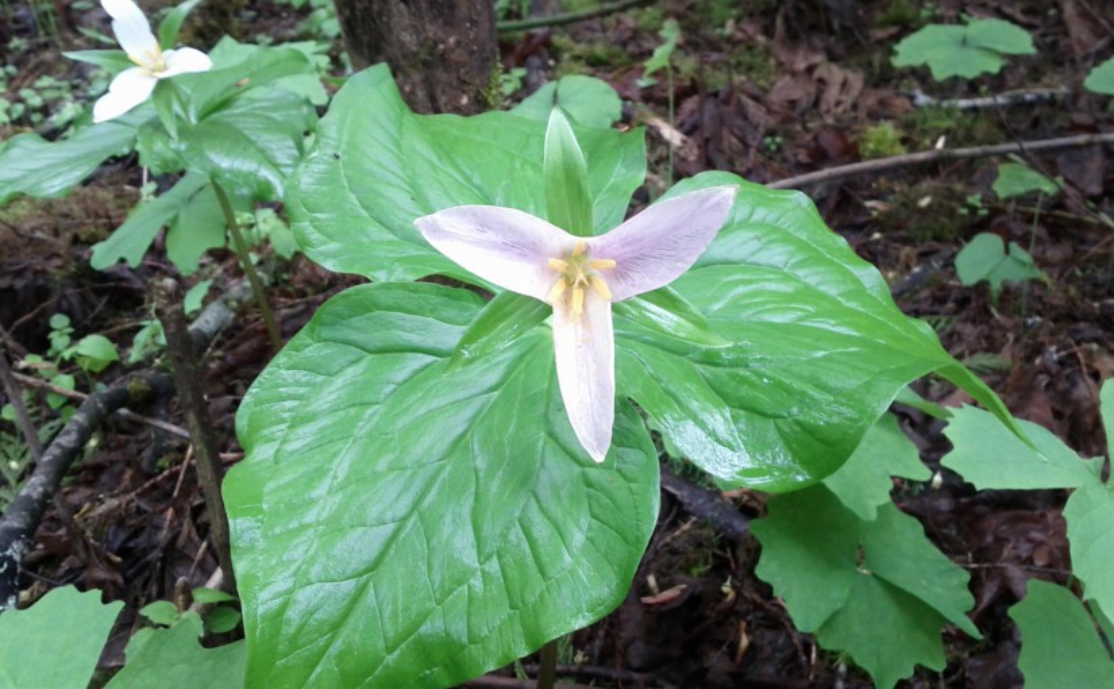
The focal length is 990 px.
How much distance separates the camera from the white petal at (x=586, y=370) (inches)? A rough figure will do.

11 in from the camera.

Is the green leaf at (x=775, y=349) farther from the camera than the bare twig at (x=196, y=419), or is it the other way around?

The bare twig is more distant.

Determine the physical width of the green leaf at (x=775, y=349). Measure in inches. A rough figure will do.

About 3 in.

What's the span of the white petal at (x=586, y=370) along its longest direction (inches)? A rough figure will do.

Approximately 2 in.

